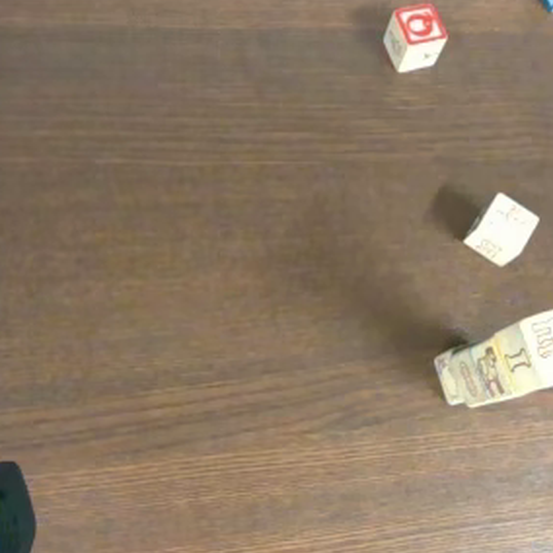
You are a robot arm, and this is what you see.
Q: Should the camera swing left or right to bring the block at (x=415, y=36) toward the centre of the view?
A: Right
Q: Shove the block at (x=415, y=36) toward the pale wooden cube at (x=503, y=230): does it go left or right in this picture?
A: Right
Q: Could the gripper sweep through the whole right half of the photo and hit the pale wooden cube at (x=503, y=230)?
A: Yes
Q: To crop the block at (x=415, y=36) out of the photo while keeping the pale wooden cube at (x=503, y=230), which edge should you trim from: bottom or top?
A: Top
